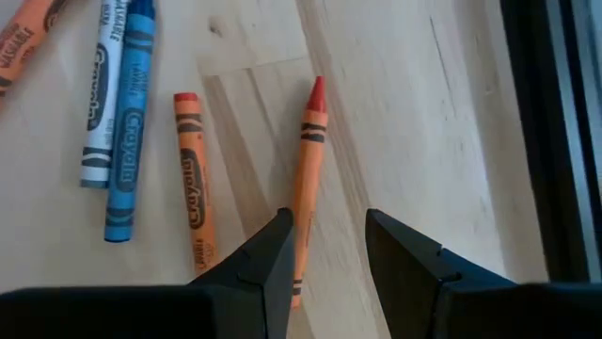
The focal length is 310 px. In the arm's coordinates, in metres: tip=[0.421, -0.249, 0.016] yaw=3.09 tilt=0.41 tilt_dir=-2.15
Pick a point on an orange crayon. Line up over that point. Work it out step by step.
Orange crayon: at (308, 179)
Spot straight below the gripper: (323, 213)
Error right in the picture ≈ -0.008 m
Error up in the picture ≈ 0.015 m
Picture right, in the arm's axes = (cos(yaw), sin(yaw)) = (cos(3.09), sin(3.09)) = (-0.999, 0.052)
Picture up, in the arm's axes = (-sin(yaw), cos(yaw)) = (-0.052, -0.999)
Move = error right × picture right + error up × picture up = -0.008 × (-0.999, 0.052) + 0.015 × (-0.052, -0.999) = (0.007, -0.015) m
Target = tip + move = (0.421, -0.249) + (0.007, -0.015) = (0.428, -0.264) m
Distance to move = √(0.007² + (-0.015)²) = 0.017 m
Lined up before moving (within 0.02 m)? 0.017 < 0.02, so yes
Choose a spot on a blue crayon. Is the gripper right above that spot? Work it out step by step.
Blue crayon: at (127, 133)
Spot straight below the gripper: (323, 213)
Error right in the picture ≈ -0.072 m
Error up in the picture ≈ 0.030 m
Picture right, in the arm's axes = (cos(yaw), sin(yaw)) = (cos(3.09), sin(3.09)) = (-0.999, 0.052)
Picture up, in the arm's axes = (-sin(yaw), cos(yaw)) = (-0.052, -0.999)
Move = error right × picture right + error up × picture up = -0.072 × (-0.999, 0.052) + 0.030 × (-0.052, -0.999) = (0.070, -0.034) m
Target = tip + move = (0.421, -0.249) + (0.070, -0.034) = (0.491, -0.283) m
Distance to move = √(0.070² + (-0.034)²) = 0.078 m
Lined up (within 0.02 m)? 0.078 ≥ 0.02, so no
